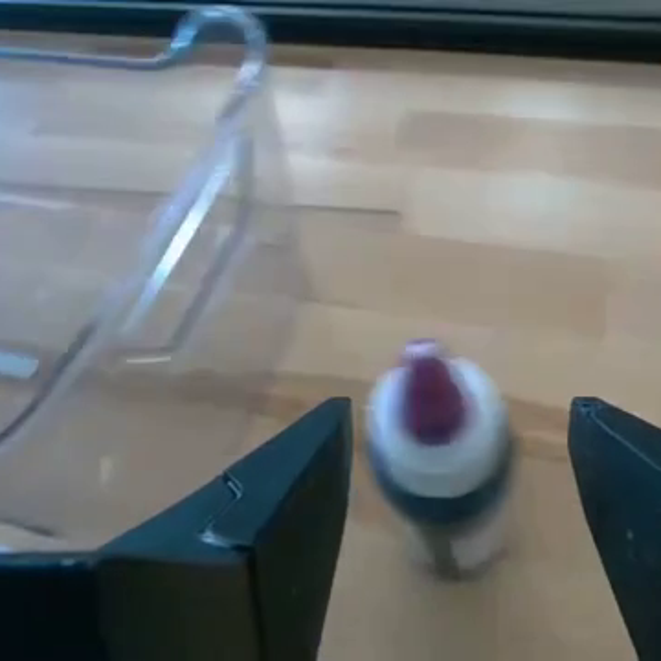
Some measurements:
Prompt: Are the gripper fingertips closer than 70 cm to the tray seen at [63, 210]? True or false?
Response: true

Prompt: what's the forward distance to the bottle from the fingertips along the tool axis
Response: 1.0 cm

Prompt: How far to the side of the end effector does the bottle lie?
Response: left 0.6 cm

